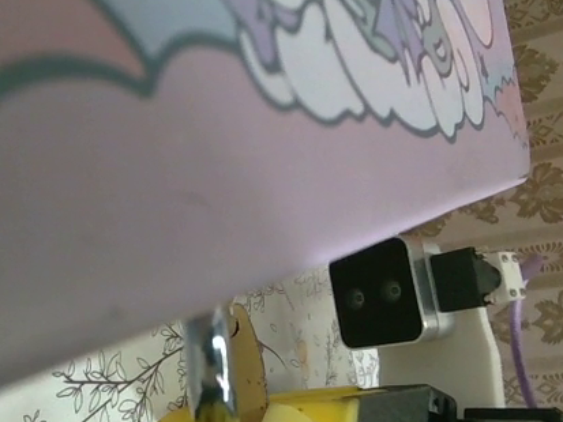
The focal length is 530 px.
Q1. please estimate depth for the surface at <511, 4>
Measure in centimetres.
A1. around 65.7cm

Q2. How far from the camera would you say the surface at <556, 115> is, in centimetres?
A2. around 62.5cm

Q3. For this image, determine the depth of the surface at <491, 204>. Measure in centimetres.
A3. around 63.6cm

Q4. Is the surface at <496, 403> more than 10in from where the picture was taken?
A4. no

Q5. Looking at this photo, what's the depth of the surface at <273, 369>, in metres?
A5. around 0.228m

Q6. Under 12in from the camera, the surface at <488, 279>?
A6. yes

